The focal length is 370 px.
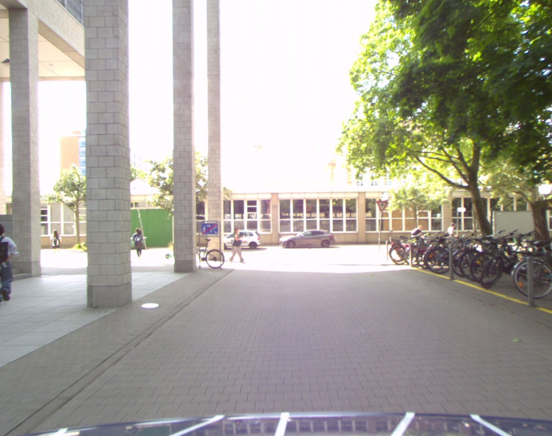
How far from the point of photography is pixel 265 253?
2486 centimetres

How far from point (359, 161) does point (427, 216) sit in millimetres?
18179

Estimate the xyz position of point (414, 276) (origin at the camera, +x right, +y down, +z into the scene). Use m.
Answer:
(4.08, 1.70, 10.67)

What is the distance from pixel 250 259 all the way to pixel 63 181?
18.9 meters

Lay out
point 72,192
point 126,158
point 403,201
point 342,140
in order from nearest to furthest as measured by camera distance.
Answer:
point 126,158
point 342,140
point 403,201
point 72,192

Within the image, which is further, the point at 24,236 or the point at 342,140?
the point at 342,140

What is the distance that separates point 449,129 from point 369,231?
87.0 ft

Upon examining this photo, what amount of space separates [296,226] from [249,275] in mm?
21473

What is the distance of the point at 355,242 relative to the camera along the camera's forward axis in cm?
3283

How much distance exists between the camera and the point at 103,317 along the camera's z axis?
22.3ft

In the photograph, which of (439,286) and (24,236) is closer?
(439,286)

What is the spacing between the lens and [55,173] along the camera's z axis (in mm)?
29260

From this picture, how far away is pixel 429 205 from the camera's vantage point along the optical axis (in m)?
28.4

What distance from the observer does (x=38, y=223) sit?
1294 centimetres

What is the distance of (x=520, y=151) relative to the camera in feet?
21.4

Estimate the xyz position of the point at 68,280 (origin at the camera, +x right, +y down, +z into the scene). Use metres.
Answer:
(-6.87, 2.09, 12.53)

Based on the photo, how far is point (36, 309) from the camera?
774cm

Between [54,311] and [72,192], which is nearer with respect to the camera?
[54,311]

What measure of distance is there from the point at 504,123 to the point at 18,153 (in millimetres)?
13804

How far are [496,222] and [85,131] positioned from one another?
55.1 ft

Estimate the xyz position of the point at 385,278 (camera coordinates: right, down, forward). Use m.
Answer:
(3.24, 1.77, 10.67)

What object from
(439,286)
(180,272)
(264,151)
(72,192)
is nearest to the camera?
(439,286)

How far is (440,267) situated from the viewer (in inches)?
396
